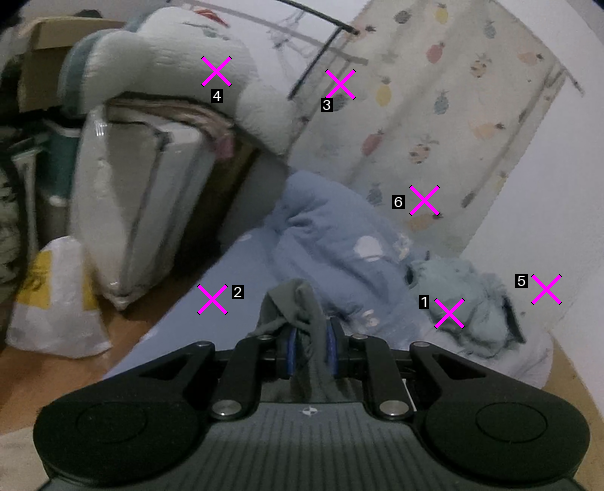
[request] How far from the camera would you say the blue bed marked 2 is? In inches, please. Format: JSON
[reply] {"estimate_in": 24.2}
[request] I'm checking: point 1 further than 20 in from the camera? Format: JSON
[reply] {"estimate": true}
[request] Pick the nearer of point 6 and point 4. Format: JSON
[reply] {"estimate": "point 4"}
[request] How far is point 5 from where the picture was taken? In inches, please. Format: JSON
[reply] {"estimate_in": 45.5}
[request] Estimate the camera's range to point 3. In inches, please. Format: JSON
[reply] {"estimate_in": 40.4}
